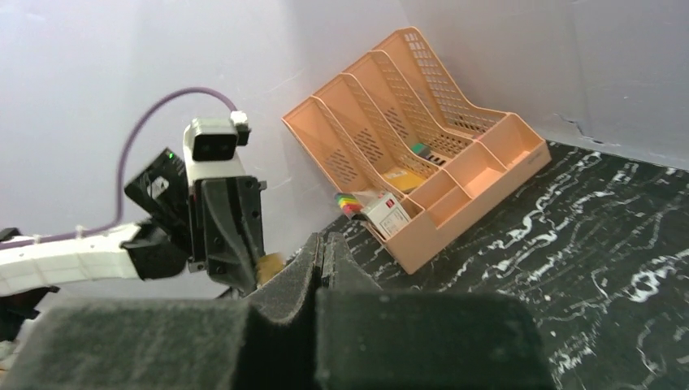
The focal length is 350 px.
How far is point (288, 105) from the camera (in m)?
0.79
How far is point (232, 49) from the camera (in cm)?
72.1
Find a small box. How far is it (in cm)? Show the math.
Location: (383, 211)
Edge pixels: (375, 200), (398, 230)
Span in the image = sqrt((398 - 375)^2 + (230 - 200)^2) = 38 px
True span ≈ 6.3 cm
Distance from the camera = focal length * true span / span in the image = 350 * 6.3 / 38 = 58.0 cm
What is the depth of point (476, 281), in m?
0.52
